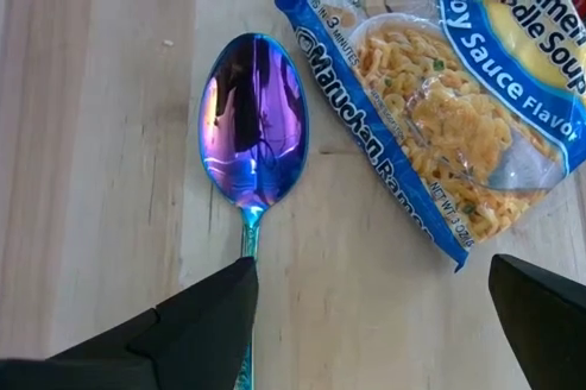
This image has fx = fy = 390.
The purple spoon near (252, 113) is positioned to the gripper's left.
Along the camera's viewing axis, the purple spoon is 14 centimeters out.
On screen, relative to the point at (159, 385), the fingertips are higher.
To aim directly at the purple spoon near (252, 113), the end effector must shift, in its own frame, up.
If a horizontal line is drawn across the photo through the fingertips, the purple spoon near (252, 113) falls above it.
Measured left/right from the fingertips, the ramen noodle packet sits 4 centimeters to the right.
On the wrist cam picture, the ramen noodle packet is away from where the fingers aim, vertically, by 4 centimeters up.
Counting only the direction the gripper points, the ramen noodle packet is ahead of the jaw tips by 6 centimeters.
